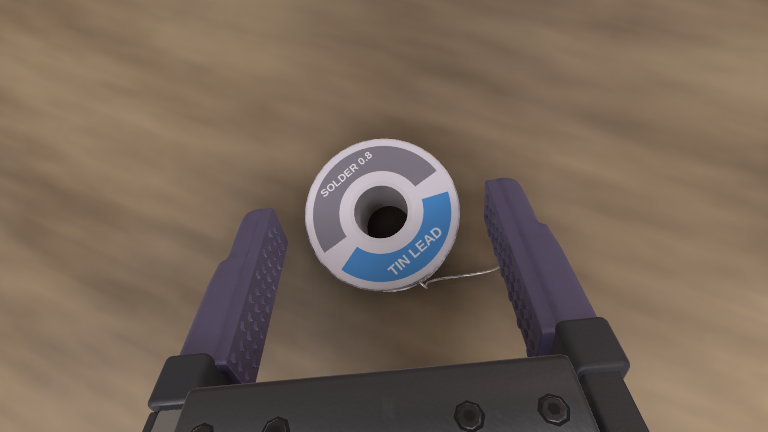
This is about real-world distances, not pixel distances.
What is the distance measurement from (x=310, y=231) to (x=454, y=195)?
0.049 m

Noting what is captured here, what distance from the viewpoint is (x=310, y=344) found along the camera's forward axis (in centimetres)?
15.2

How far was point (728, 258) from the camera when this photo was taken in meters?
0.143

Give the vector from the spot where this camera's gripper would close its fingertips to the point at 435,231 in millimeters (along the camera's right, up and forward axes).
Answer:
(18, -6, -6)

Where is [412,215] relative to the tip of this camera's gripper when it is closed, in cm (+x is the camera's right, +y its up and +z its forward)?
(1.0, -0.1, -0.4)

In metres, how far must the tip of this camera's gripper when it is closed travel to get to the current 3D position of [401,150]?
0.022

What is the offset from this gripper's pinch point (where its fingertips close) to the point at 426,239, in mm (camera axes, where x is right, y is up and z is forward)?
(15, -9, -6)

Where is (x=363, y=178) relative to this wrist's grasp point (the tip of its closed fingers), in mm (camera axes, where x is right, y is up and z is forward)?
(-6, 12, 0)

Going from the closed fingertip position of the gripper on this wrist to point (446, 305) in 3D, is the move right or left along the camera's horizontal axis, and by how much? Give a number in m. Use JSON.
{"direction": "right", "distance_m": 0.025}

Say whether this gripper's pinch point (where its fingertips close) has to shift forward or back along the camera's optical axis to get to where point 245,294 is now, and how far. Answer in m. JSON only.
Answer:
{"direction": "back", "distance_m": 0.030}

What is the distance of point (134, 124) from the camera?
0.590 feet

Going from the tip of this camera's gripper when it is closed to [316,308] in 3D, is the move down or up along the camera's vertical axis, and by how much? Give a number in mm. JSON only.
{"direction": "down", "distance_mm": 38}

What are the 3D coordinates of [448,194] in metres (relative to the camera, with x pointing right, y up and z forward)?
(0.021, 0.007, 0.126)

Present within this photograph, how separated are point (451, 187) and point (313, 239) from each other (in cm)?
4.9

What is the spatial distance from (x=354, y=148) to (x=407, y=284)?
0.163 feet

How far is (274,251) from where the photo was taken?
0.123 metres

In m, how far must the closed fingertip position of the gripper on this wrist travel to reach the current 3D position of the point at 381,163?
0.017

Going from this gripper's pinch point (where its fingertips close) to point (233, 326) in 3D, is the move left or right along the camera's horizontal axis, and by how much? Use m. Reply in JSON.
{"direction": "left", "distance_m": 0.035}

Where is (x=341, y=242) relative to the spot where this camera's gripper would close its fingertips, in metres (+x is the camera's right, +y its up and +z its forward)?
(-0.013, -0.010, -0.003)

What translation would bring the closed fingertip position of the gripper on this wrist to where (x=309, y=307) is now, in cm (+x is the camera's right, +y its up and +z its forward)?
(-2.9, -3.8, 2.5)
